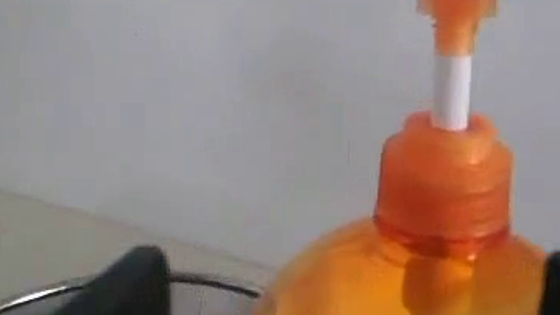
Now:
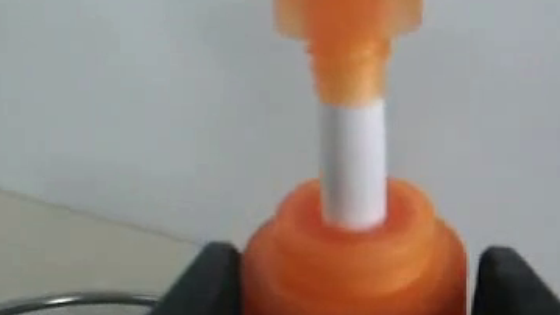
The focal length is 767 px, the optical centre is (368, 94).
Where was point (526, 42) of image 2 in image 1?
[533, 84]
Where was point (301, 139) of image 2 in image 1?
[339, 164]
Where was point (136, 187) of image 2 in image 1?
[189, 205]
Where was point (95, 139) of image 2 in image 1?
[157, 161]
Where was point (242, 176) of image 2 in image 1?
[285, 196]
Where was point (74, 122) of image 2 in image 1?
[139, 145]
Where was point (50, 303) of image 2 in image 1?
hidden
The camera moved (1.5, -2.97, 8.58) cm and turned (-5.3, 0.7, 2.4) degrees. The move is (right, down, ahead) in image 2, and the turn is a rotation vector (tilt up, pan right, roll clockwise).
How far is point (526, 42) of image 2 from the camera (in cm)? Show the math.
Same point in image 1: (533, 84)
Lens distortion: small
With the camera's turn undone = (533, 84) rotated by (5.3, -0.7, -2.4) degrees = (522, 6)
Parallax in y = 6 - 42 = -36 px
Pixels from centre = 6 - 94 = -88 px
Depth = (focal length * move down - pixels from centre * move ahead) / parallax = (767 * (-2.97) - (-88) * 8.58) / (-36) = (-2277.99 - (-755.04)) / (-36) = -1522.95 / (-36) = 42.3 cm
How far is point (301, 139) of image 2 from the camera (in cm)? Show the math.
Same point in image 1: (339, 164)
Lens distortion: small
With the camera's turn undone = (339, 164) rotated by (5.3, -0.7, -2.4) degrees = (331, 94)
Parallax in y = 94 - 139 = -45 px
Pixels from centre = 94 - 94 = 0 px
Depth = (focal length * move down - pixels from centre * move ahead) / parallax = (767 * (-2.97) - 0 * 8.58) / (-45) = (-2277.99 - 0) / (-45) = -2277.99 / (-45) = 50.6 cm
